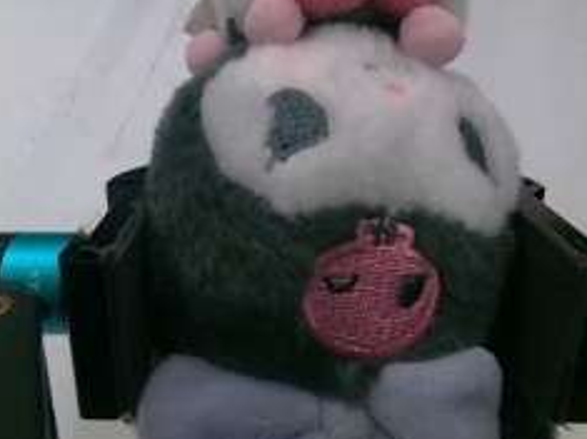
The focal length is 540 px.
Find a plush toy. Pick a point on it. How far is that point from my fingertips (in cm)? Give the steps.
Where the fingertips would meet: at (311, 212), depth ~ 11.4 cm
Plush toy: at (335, 183), depth ~ 5.9 cm
Ahead = object depth - fingertip depth = 5.9 - 11.4 = -5.5 cm
Right of the fingertips ~ -0.2 cm
Down from the fingertips ~ -0.7 cm
Distance = sqrt(ahead**2 + right**2 + down**2) = sqrt((-5.5)**2 + (-0.2)**2 + (-0.7)**2) = 5.5 cm
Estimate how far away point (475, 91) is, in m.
0.07
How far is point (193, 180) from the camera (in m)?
0.06
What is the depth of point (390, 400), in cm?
6.1
